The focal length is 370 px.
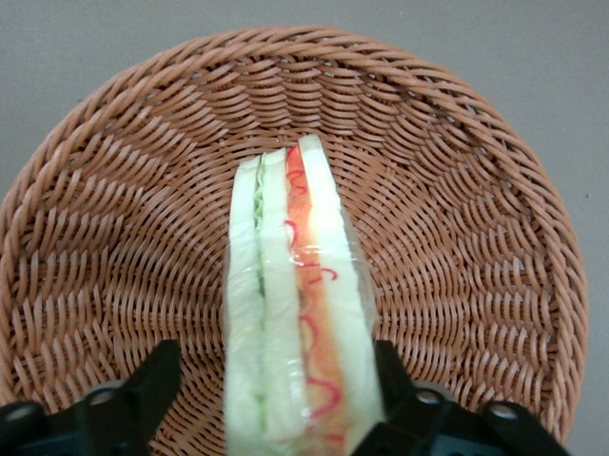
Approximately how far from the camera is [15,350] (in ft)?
0.597

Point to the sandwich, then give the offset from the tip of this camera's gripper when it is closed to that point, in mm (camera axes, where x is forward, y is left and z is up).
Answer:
(295, 322), offset (-34, -8, 21)

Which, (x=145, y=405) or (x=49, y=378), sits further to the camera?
(x=49, y=378)

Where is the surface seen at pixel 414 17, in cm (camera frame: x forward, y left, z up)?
(22.9, -6.7, 13.5)

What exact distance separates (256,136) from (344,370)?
0.470 ft

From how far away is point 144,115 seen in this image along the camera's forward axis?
17.9 cm

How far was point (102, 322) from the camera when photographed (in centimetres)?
21.9

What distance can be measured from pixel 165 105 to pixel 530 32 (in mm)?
226

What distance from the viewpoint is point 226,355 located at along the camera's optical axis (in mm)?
131

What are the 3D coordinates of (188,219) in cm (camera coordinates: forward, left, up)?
(21.6, 6.9, 0.8)

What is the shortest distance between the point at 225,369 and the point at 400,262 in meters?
0.128

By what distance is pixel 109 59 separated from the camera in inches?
8.72

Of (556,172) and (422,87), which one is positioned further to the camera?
(556,172)

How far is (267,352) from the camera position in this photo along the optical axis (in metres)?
0.126

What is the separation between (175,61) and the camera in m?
0.169

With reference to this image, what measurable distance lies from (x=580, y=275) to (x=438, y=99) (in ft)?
0.360

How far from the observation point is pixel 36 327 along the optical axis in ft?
0.618

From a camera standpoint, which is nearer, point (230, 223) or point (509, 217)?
point (230, 223)
